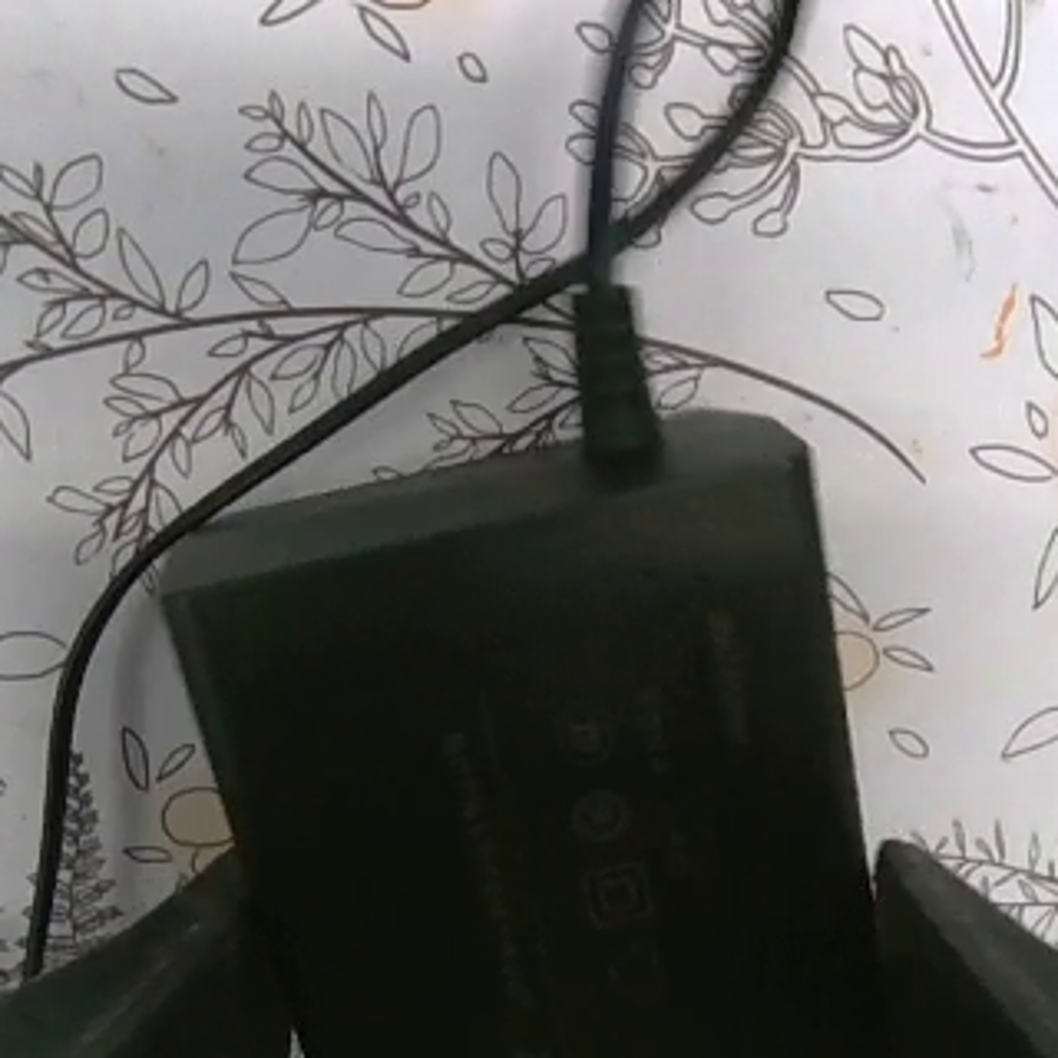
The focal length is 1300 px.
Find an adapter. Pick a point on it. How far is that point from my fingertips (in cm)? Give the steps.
Where the fingertips would meet: at (597, 873), depth ≈ 14.9 cm
Adapter: at (524, 692), depth ≈ 11.7 cm
Ahead = object depth − fingertip depth = 11.7 − 14.9 = -3.2 cm
Right of the fingertips ≈ -0.6 cm
Down from the fingertips ≈ -2.0 cm
Total distance = √(ahead² + right² + down²) = √((-3.2)² + (-0.6)² + (-2.0)²) = 3.8 cm
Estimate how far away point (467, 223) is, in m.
0.135
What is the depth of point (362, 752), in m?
0.117
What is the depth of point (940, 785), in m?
0.166
